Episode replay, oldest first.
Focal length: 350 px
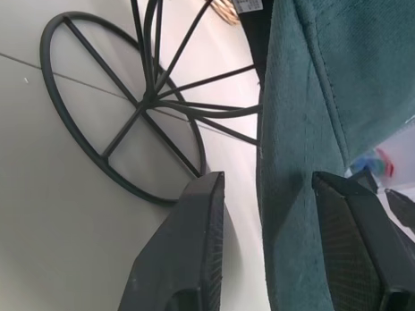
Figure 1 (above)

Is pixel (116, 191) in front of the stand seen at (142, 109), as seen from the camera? yes
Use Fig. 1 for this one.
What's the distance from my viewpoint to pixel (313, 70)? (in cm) 10.2
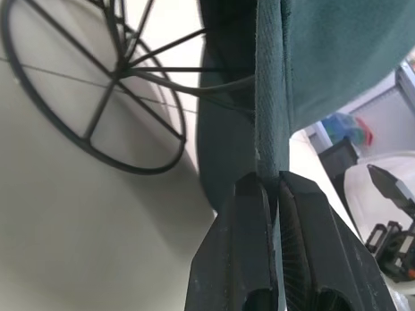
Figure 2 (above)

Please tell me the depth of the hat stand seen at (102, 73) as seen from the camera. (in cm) 20.7
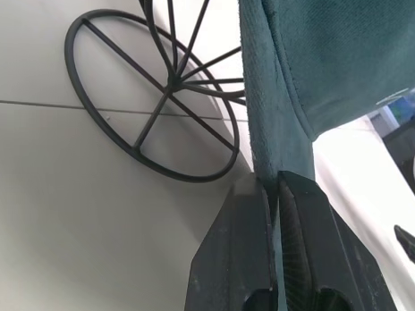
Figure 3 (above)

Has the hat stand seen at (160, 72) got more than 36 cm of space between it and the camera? no
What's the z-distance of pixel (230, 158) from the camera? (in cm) 24.6
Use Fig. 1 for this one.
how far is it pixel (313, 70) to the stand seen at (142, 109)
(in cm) 13.5
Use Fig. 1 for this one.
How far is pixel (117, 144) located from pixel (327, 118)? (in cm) 10.8
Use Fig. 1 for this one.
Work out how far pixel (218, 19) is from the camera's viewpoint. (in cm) 49.5
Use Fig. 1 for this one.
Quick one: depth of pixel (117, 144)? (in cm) 18.2
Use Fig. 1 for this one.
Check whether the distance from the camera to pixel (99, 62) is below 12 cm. no
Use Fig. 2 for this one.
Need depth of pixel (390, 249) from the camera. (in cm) 33.6
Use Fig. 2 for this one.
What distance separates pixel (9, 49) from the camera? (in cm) 16.0
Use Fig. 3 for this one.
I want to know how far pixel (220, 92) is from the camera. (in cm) 27.0
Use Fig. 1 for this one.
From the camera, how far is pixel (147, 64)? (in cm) 24.1
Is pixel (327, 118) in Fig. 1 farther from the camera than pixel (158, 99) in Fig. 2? no
